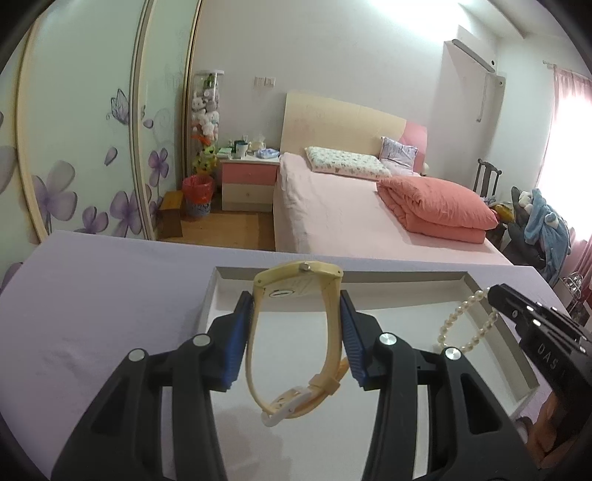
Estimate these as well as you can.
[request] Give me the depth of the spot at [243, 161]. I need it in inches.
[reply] 64.7in
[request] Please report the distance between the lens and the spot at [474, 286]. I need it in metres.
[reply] 0.232m
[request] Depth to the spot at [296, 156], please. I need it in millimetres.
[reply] 1876mm
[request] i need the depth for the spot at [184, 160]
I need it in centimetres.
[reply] 181.9cm
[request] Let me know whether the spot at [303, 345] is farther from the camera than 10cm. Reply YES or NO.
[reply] YES
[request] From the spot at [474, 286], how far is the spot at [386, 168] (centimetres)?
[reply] 167.6cm
